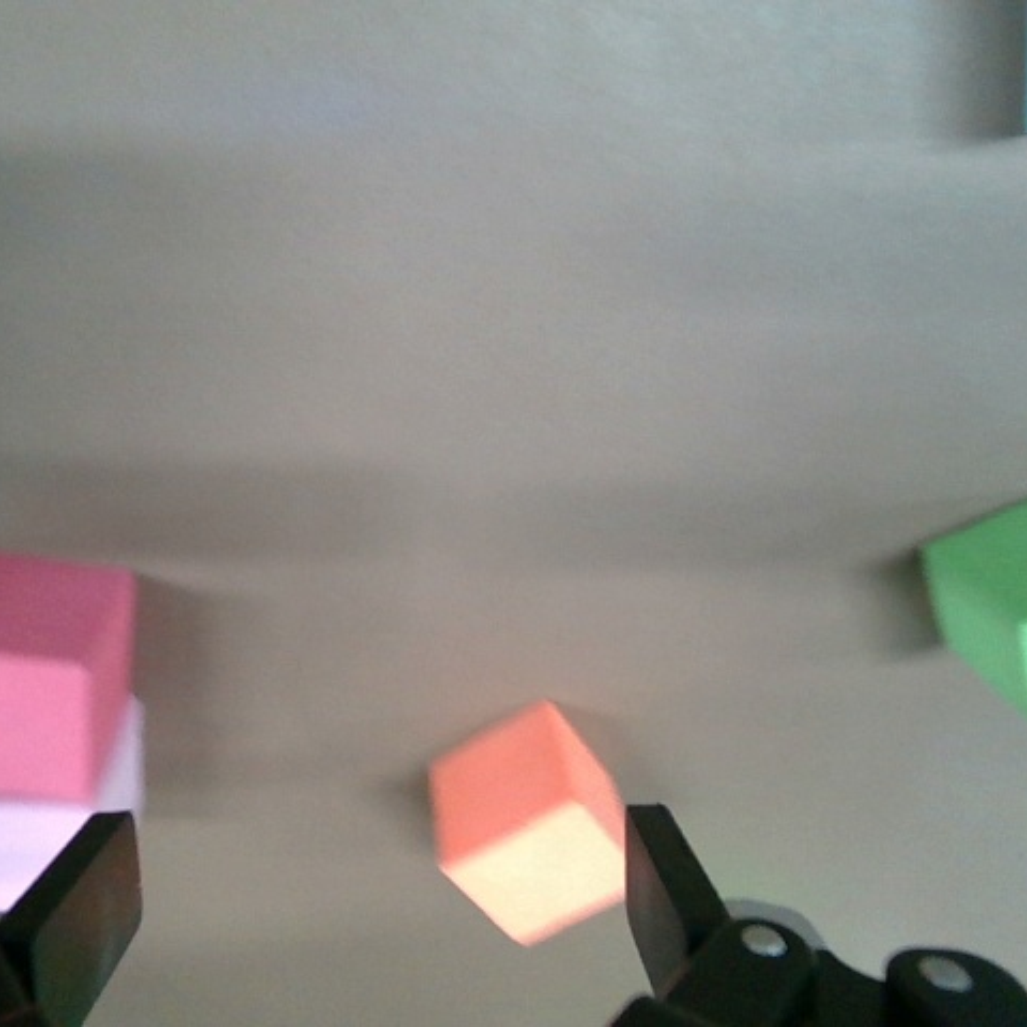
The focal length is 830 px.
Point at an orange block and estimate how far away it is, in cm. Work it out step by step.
Location: (529, 852)
Edges: (478, 736), (578, 920)
Apparent size = √((578 − 478)² + (920 − 736)²) = 209 px
Physical size ≈ 8.4 cm
Distance from the camera = focal length × physical size ÷ apparent size = 830 × 8.4 ÷ 209 = 33.4 cm
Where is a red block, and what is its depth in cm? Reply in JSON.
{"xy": [11, 696], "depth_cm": 25.6}
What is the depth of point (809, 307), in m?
0.289
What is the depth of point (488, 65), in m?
0.246
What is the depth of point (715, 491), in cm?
32.0
